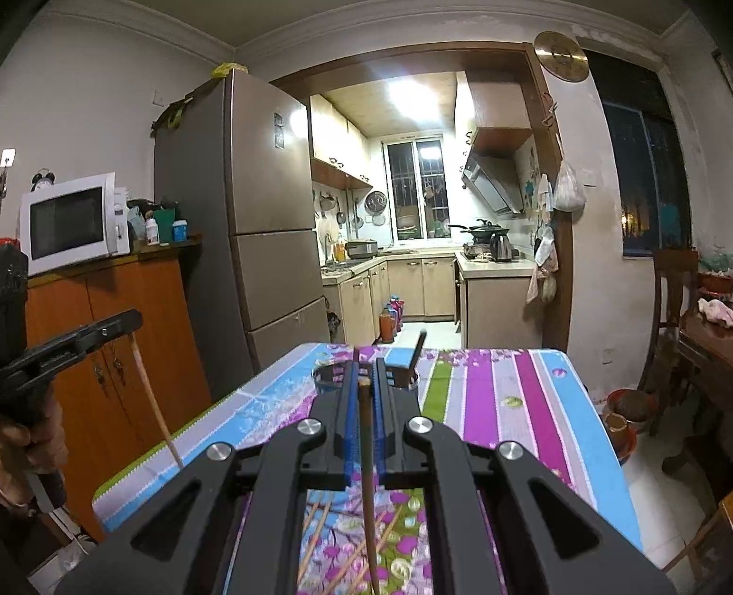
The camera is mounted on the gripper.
The real-world distance between the point at x=371, y=185 and the tablecloth at x=506, y=398 is approximately 3.33 m.
By my estimate, the point at x=610, y=318 is 1.21 m from the camera.
Depth comparison of the point at x=418, y=99 and the tablecloth at x=506, y=398: the farther is the point at x=418, y=99.
In camera coordinates, the point at x=408, y=399 has a depth of 0.10 m.
Seen from the camera, the point at x=384, y=302 lies at a depth of 3.05 m.
Measured from the camera, the point at x=391, y=162 is 3.51 m away.
